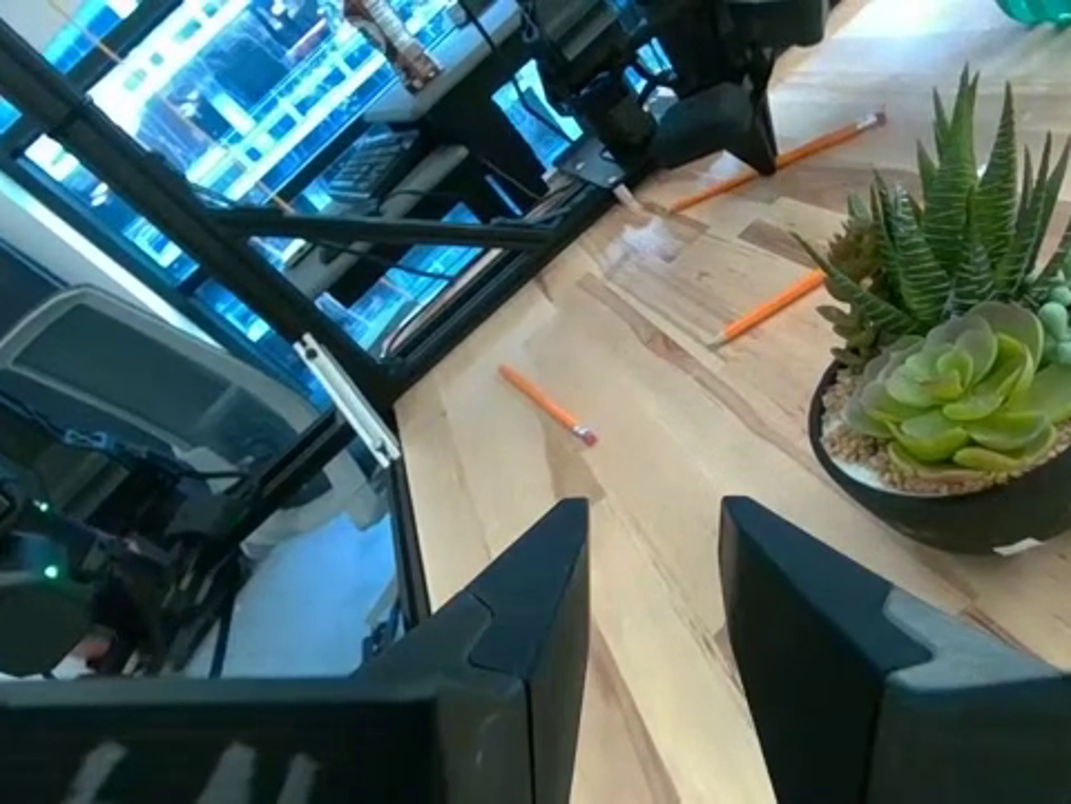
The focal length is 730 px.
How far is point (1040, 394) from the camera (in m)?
0.211
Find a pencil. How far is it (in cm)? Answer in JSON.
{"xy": [514, 376], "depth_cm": 59.1}
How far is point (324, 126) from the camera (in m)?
3.406
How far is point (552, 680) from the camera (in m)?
0.068
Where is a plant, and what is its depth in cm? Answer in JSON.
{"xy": [953, 400], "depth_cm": 21.8}
